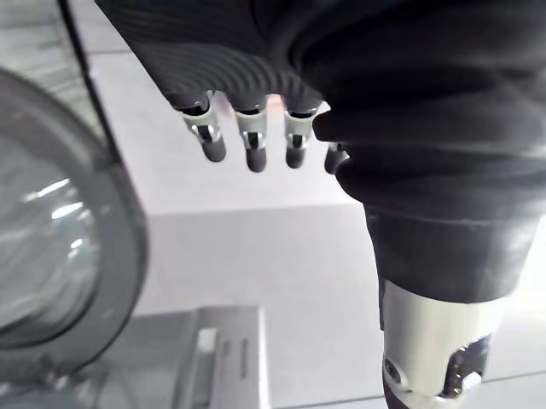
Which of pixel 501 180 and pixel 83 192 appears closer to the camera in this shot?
pixel 501 180

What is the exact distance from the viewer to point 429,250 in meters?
0.070

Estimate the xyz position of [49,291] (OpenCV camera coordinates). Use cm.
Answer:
(-32.1, 11.1, 35.9)

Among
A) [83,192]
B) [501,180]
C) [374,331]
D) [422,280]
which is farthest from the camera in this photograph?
[374,331]

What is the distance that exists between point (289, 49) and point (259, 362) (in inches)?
16.45

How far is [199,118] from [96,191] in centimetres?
25.8

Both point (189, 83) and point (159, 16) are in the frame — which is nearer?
point (159, 16)

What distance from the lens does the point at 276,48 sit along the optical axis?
0.066 metres

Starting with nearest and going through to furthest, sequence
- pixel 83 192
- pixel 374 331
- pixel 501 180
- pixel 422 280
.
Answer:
pixel 501 180
pixel 422 280
pixel 83 192
pixel 374 331

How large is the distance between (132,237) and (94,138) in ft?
0.432

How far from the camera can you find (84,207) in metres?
0.330

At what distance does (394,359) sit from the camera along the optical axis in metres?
0.098

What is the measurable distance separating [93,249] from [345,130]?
15.72 inches

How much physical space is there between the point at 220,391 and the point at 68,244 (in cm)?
28.5

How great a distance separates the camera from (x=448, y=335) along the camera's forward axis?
0.080 meters

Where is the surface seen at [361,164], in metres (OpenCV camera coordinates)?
(0.023, -0.014, 0.073)

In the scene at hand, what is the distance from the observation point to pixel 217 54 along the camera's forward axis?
0.079 metres

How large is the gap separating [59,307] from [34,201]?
15.8cm

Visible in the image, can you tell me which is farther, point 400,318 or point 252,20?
point 400,318

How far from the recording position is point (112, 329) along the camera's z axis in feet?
1.254

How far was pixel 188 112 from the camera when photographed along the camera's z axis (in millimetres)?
139

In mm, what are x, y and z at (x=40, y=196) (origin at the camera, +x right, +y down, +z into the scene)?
(-295, -20, 317)

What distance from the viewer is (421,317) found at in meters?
0.083
